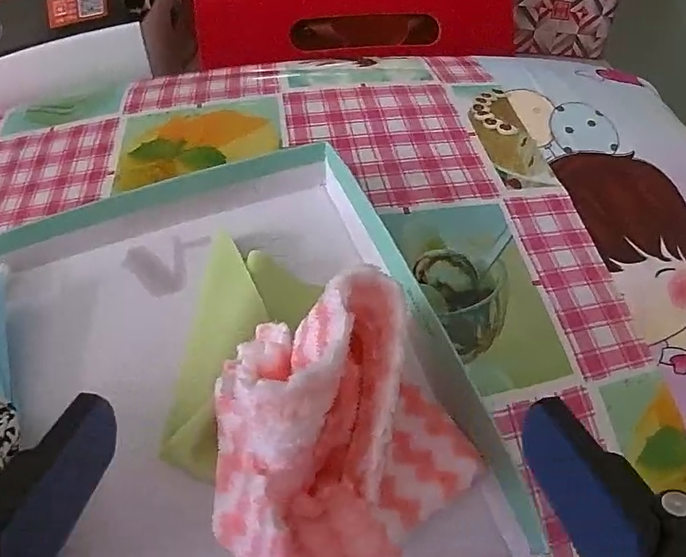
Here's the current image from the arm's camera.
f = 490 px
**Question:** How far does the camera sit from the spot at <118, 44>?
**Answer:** 37.3 cm

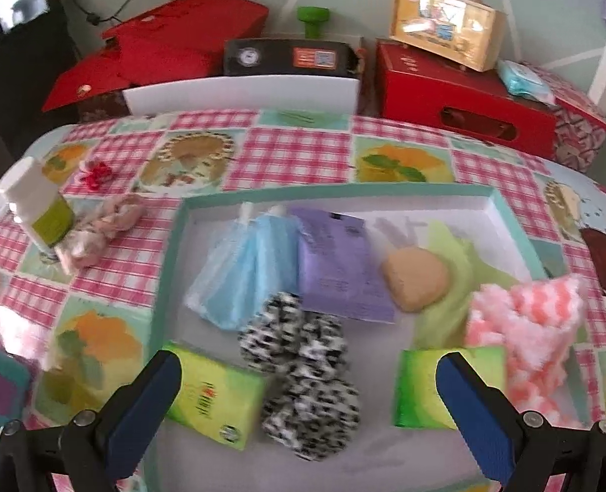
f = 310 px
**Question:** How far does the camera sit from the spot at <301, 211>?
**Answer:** 24.5 cm

